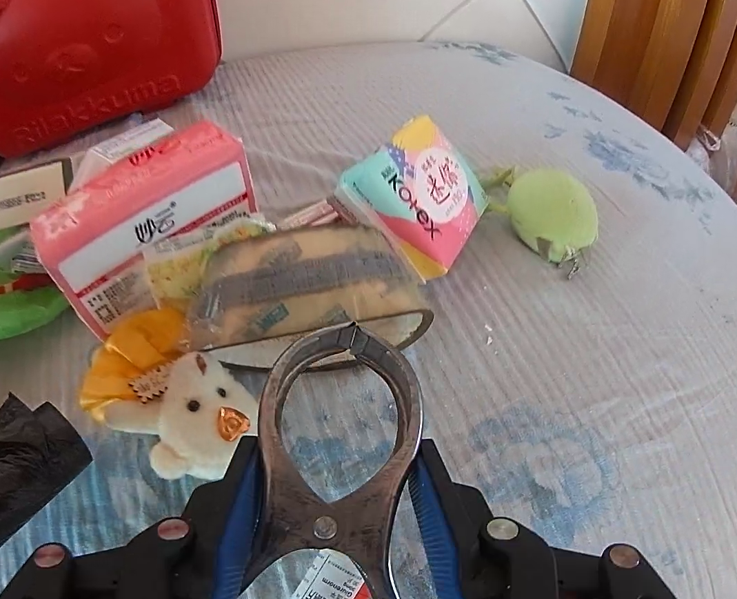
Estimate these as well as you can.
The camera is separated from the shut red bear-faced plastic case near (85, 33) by 277 mm.
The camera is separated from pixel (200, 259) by 199 mm.
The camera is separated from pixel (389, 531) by 96 mm.
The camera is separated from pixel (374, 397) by 212 mm.
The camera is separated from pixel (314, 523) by 97 mm.
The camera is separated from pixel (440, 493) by 90 mm.
